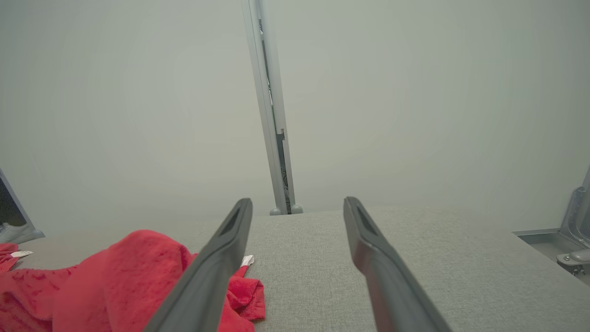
* **the surface at 153,113 camera range:** 26 in
* **estimated depth of the surface at 536,97:** 23 in
* **distance camera to the surface at 441,163:** 27 in
